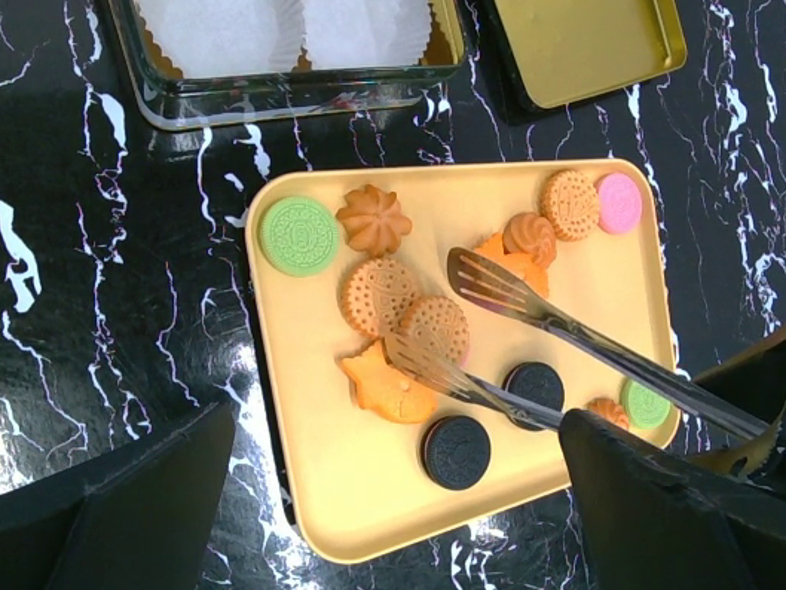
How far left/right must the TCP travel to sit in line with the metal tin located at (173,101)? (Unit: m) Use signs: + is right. -0.11
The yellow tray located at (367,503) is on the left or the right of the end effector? left
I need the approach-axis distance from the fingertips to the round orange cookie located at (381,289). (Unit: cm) 16
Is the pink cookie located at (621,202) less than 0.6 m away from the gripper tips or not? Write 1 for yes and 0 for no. 1
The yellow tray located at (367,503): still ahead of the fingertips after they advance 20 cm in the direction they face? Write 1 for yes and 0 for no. 0
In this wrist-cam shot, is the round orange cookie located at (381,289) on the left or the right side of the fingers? left
